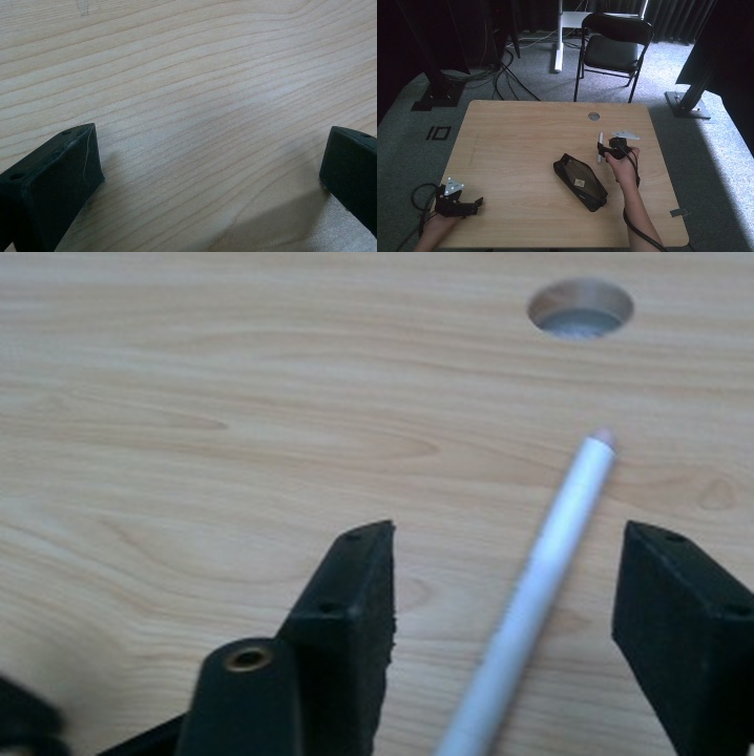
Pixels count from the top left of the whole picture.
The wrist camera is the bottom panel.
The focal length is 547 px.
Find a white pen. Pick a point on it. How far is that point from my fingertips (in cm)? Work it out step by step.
Where the fingertips would meet: at (495, 574), depth ~ 11.2 cm
White pen: at (524, 619), depth ~ 16.0 cm
Forward = object depth - fingertip depth = 16.0 - 11.2 = 4.8 cm
Right of the fingertips ~ 1.2 cm
Down from the fingertips ~ 1.6 cm
Straight-line distance = sqrt(forward**2 + right**2 + down**2) = sqrt(4.8**2 + 1.2**2 + 1.6**2) = 5.2 cm
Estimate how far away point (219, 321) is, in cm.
29.1
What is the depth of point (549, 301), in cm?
27.6
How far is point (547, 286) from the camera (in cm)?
27.4
